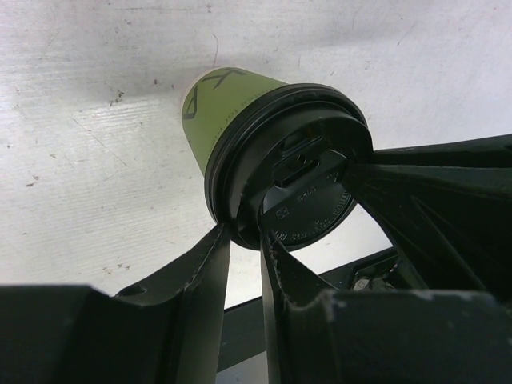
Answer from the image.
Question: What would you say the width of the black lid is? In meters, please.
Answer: 0.080 metres

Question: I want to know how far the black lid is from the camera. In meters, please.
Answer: 0.130 metres

